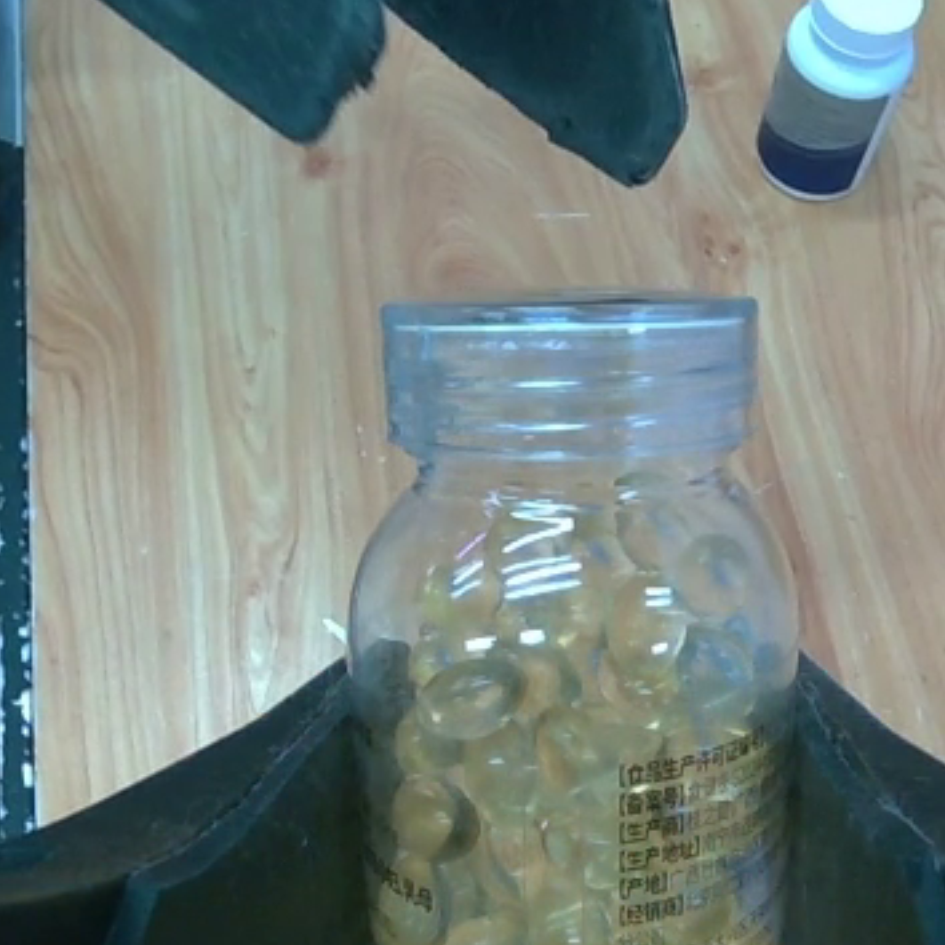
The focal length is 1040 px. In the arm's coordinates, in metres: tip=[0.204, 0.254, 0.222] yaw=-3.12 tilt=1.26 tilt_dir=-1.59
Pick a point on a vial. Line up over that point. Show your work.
Vial: pixel (844, 62)
Spot straight below the gripper: (582, 671)
Offset right in the image ≈ 0.104 m
Offset up in the image ≈ 0.268 m
Image right, in the arm's axes = (cos(yaw), sin(yaw)) = (cos(-3.12), sin(-3.12)) = (-1.000, -0.022)
Image up, in the arm's axes = (-sin(yaw), cos(yaw)) = (0.022, -1.000)
Move = offset right * image right + offset up * image up = 0.104 * (-1.000, -0.022) + 0.268 * (0.022, -1.000) = (-0.098, -0.270) m
Target = tip + move = (0.204, 0.254) + (-0.098, -0.270) = (0.106, -0.016) m
Length of the move = sqrt((-0.098)^2 + (-0.270)^2) = 0.287 m
Lined up already (within 0.02 m)? 0.287 >= 0.02, so no
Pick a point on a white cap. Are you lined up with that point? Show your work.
White cap: pixel (868, 1)
Spot straight below the gripper: (582, 671)
Offset right in the image ≈ 0.108 m
Offset up in the image ≈ 0.280 m
Image right, in the arm's axes = (cos(yaw), sin(yaw)) = (cos(-3.12), sin(-3.12)) = (-1.000, -0.022)
Image up, in the arm's axes = (-sin(yaw), cos(yaw)) = (0.022, -1.000)
Move = offset right * image right + offset up * image up = 0.108 * (-1.000, -0.022) + 0.280 * (0.022, -1.000) = (-0.102, -0.282) m
Target = tip + move = (0.204, 0.254) + (-0.102, -0.282) = (0.102, -0.028) m
Length of the move = sqrt((-0.102)^2 + (-0.282)^2) = 0.300 m
Lined up (within 0.02 m)? 0.300 >= 0.02, so no
